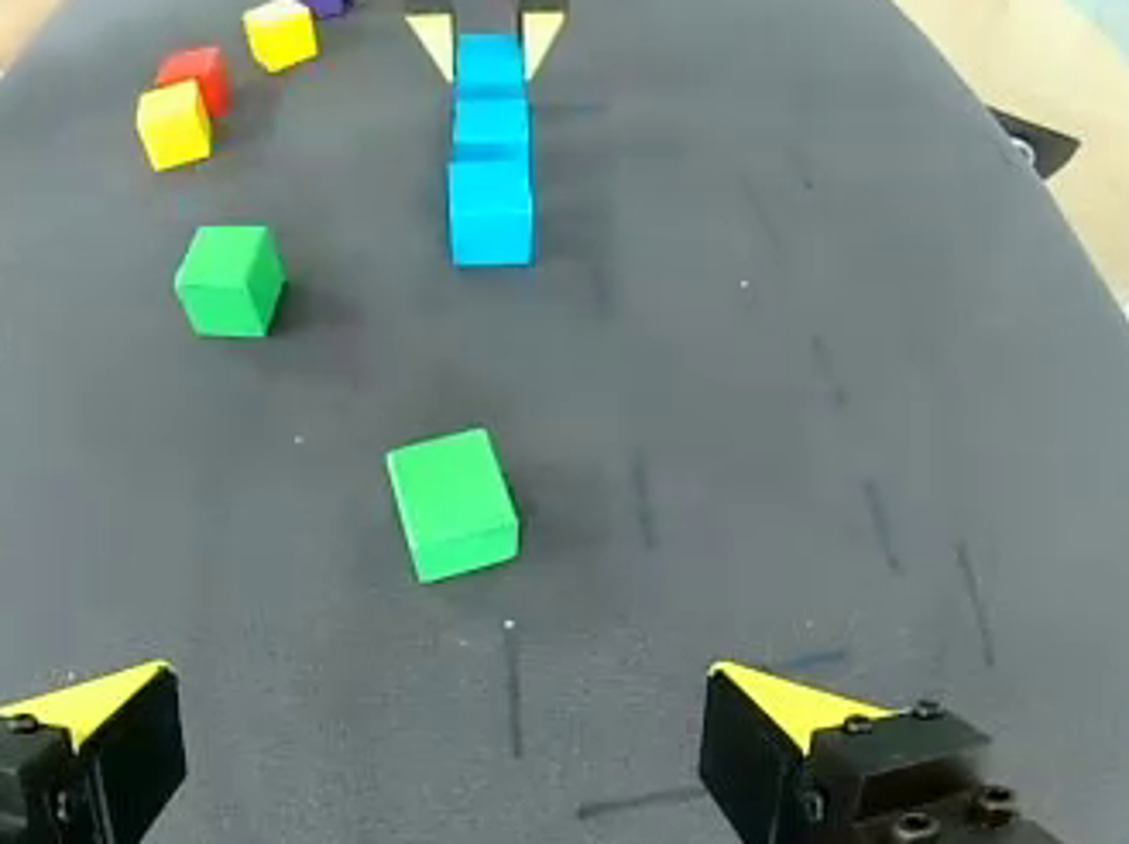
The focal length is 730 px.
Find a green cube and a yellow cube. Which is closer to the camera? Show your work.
Green cube: pixel (451, 488), depth ≈ 19.7 cm
Yellow cube: pixel (283, 32), depth ≈ 35.3 cm
Depths: 19.7 < 35.3
Answer: green cube
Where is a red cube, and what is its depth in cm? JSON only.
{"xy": [197, 66], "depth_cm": 32.6}
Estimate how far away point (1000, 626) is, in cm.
19.3
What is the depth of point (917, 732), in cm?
6.7
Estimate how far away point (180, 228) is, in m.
0.301
